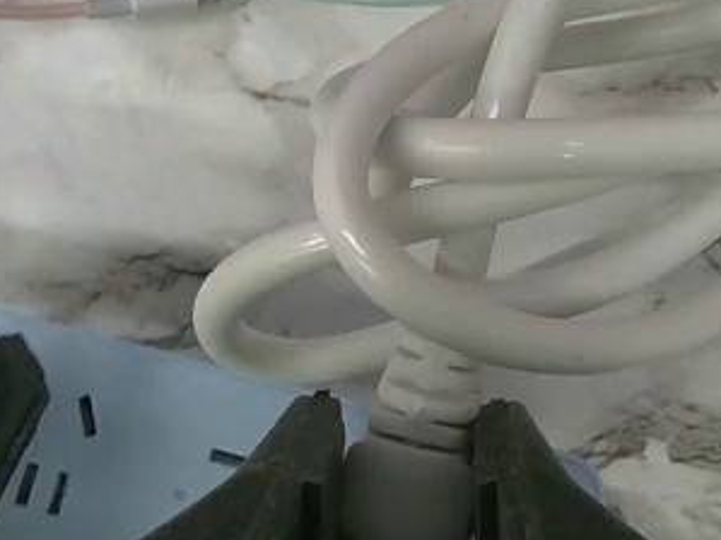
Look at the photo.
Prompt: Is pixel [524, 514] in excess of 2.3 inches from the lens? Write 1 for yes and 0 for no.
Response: 1

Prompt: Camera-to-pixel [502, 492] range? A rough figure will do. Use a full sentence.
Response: The distance from the camera to pixel [502, 492] is 4 inches.

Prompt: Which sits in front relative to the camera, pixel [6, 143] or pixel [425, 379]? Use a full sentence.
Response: Between pixel [6, 143] and pixel [425, 379], the lens is nearest to pixel [425, 379].

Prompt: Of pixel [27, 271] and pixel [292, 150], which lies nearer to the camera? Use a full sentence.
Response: Of pixel [27, 271] and pixel [292, 150], nearest the camera position is pixel [292, 150].

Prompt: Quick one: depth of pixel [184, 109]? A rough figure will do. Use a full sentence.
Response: The depth of pixel [184, 109] is 9 inches.

